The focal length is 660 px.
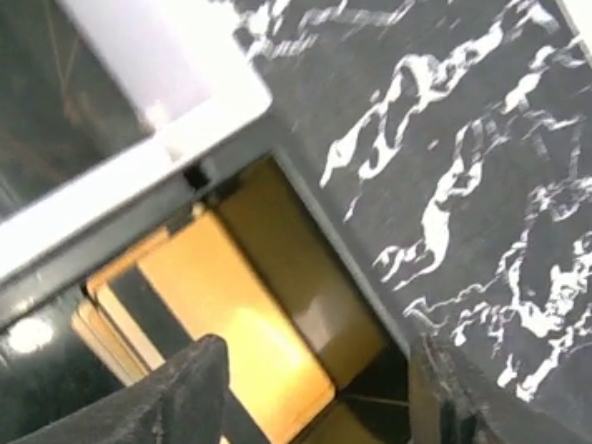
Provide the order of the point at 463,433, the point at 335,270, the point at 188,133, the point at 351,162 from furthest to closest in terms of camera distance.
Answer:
the point at 351,162, the point at 335,270, the point at 188,133, the point at 463,433

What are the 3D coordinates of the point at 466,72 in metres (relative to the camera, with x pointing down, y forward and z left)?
(-0.079, 0.346, -0.090)

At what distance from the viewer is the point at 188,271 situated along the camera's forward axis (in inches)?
9.65

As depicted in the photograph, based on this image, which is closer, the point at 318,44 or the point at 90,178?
the point at 90,178

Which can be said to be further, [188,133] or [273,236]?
[273,236]

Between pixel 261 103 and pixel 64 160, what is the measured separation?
0.265 ft

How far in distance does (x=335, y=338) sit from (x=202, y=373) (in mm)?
125

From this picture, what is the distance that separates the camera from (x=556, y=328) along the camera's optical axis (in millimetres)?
348

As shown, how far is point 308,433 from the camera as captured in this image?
0.252 metres

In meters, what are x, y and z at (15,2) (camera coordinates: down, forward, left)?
(-0.075, 0.238, 0.095)

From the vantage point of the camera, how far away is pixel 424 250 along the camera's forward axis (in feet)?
1.033

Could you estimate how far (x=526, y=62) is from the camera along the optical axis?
36.8cm

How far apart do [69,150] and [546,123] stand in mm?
260

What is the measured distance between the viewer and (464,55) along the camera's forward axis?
34.7 centimetres

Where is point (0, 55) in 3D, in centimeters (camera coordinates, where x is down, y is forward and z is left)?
(-5.6, 23.4, 9.9)

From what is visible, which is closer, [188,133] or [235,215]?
[188,133]

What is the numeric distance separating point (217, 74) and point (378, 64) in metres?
0.144

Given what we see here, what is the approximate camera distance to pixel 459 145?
336mm

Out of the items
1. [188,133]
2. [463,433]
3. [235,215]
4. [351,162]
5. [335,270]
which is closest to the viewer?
[463,433]

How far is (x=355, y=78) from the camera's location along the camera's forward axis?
1.024ft

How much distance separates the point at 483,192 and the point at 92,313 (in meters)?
0.205

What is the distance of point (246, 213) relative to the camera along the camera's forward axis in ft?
0.762

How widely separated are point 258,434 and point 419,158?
6.11 inches
